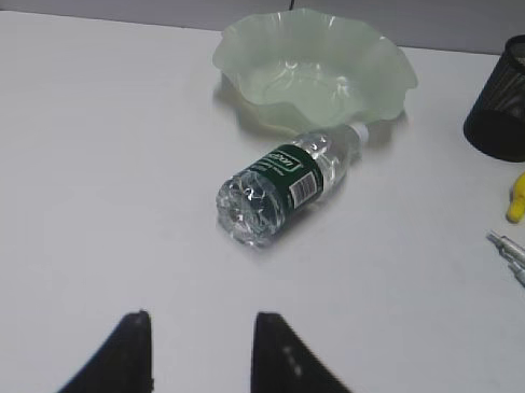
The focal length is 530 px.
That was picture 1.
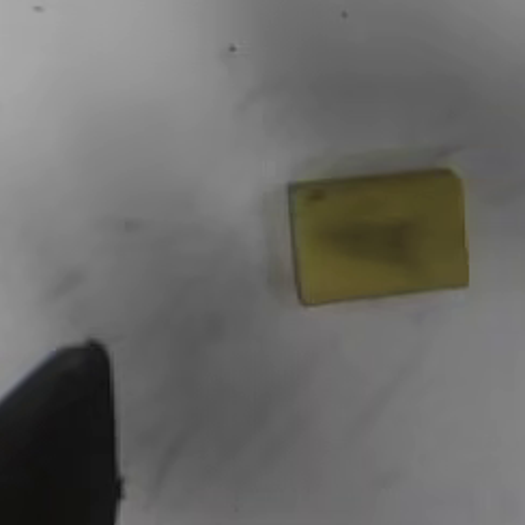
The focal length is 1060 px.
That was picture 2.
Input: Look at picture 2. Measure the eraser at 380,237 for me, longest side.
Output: 3 centimeters
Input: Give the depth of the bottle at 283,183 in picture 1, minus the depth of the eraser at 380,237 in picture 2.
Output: 24 centimeters
